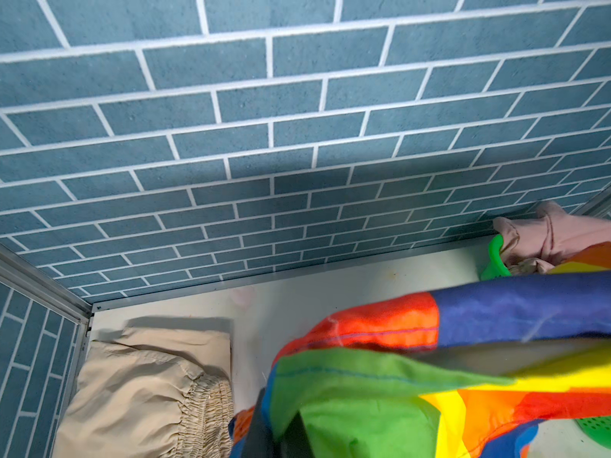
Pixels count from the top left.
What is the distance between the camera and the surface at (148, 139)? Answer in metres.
Its depth is about 0.297 metres.
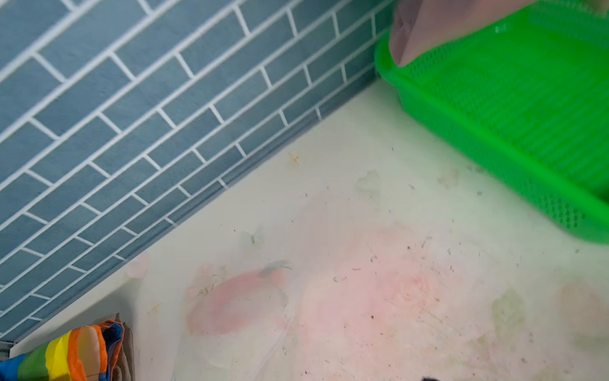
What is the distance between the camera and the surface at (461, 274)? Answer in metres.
Its depth is about 0.354 metres.
